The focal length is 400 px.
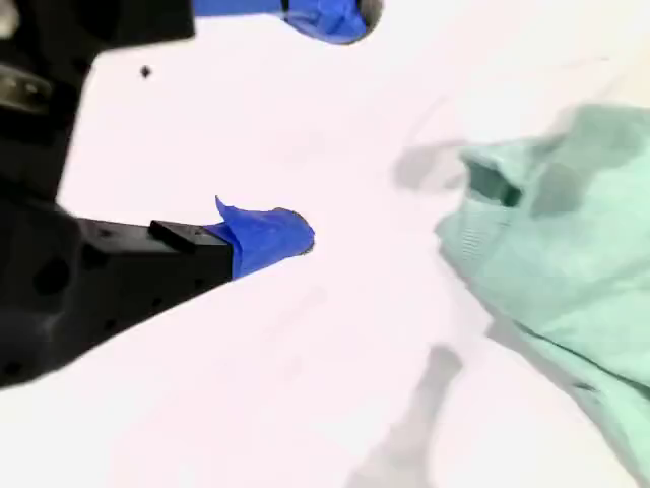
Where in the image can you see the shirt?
(569,264)

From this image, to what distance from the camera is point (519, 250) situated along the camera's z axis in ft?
0.62

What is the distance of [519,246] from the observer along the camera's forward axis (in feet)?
0.62

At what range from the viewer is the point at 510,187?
204 millimetres

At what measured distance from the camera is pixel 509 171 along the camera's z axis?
20.0 cm

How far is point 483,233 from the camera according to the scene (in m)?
0.20

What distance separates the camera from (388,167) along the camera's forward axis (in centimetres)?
25.5
